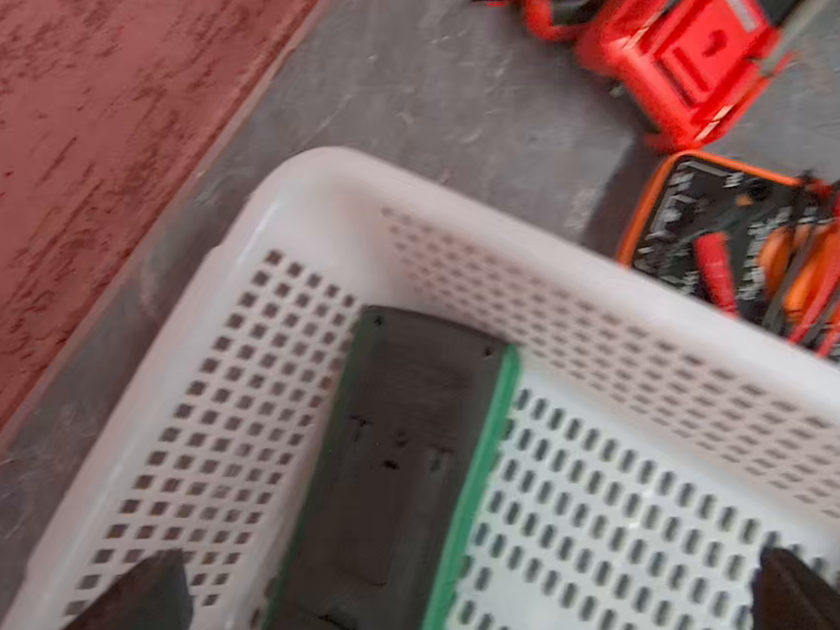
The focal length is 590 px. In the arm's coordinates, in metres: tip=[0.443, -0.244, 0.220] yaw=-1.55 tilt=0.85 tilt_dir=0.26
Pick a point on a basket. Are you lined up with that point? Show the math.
Basket: pixel (342, 176)
Where the gripper would land, going straight down: (576, 511)
Offset right in the picture ≈ -0.080 m
Offset up in the picture ≈ 0.128 m
Picture right, in the arm's axes = (cos(yaw), sin(yaw)) = (cos(-1.55), sin(-1.55)) = (0.021, -1.000)
Picture up, in the arm's axes = (-sin(yaw), cos(yaw)) = (1.000, 0.021)
Move = offset right · picture right + offset up · picture up = -0.080 · (0.021, -1.000) + 0.128 · (1.000, 0.021) = (0.126, 0.083) m
New position = tip + move = (0.443, -0.244) + (0.126, 0.083) = (0.569, -0.161) m
Distance to move = √(0.126² + 0.083²) = 0.151 m
Lined up (within 0.02 m)? 0.151 ≥ 0.02, so no
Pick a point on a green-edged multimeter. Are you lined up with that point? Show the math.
Green-edged multimeter: pixel (385, 525)
Where the gripper would land, going straight down: (576, 511)
Offset right in the picture ≈ -0.082 m
Offset up in the picture ≈ -0.003 m
Picture right, in the arm's axes = (cos(yaw), sin(yaw)) = (cos(-1.55), sin(-1.55)) = (0.021, -1.000)
Picture up, in the arm's axes = (-sin(yaw), cos(yaw)) = (1.000, 0.021)
Move = offset right · picture right + offset up · picture up = -0.082 · (0.021, -1.000) + (-0.003) · (1.000, 0.021) = (-0.005, 0.082) m
New position = tip + move = (0.443, -0.244) + (-0.005, 0.082) = (0.438, -0.162) m
Distance to move = √((-0.005)² + 0.082²) = 0.082 m
Lined up (within 0.02 m)? 0.082 ≥ 0.02, so no
